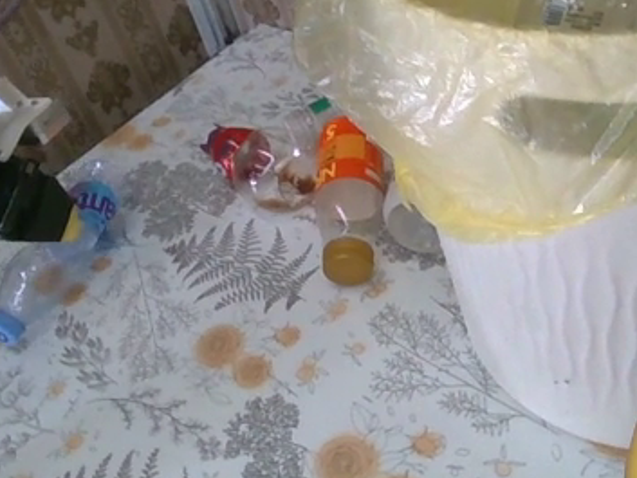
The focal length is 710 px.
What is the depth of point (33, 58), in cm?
83.0
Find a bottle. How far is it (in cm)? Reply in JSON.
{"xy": [38, 282], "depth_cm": 66.8}
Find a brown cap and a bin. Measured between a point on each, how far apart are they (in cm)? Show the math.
Brown cap: pixel (347, 257), depth ≈ 54.1 cm
Bin: pixel (632, 192), depth ≈ 25.9 cm
Offset across the image ≈ 9.2 cm
Depth offset = 54.1 - 25.9 = 28.2 cm
Total distance = sqrt(offset across the image^2 + depth offset^2) = sqrt(9.2^2 + 28.2^2) = 29.7 cm
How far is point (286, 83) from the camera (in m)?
0.82
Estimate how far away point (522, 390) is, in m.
0.43
